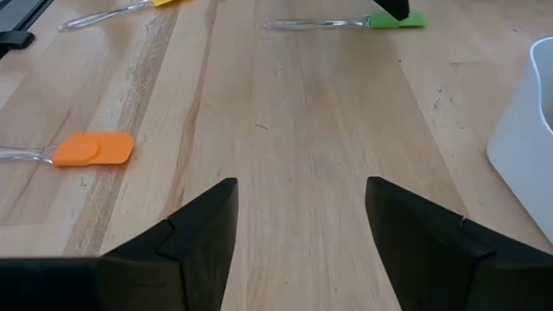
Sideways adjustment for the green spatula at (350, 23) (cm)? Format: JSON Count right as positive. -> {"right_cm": 8.0}
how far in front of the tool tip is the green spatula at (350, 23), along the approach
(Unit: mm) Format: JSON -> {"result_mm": 295}
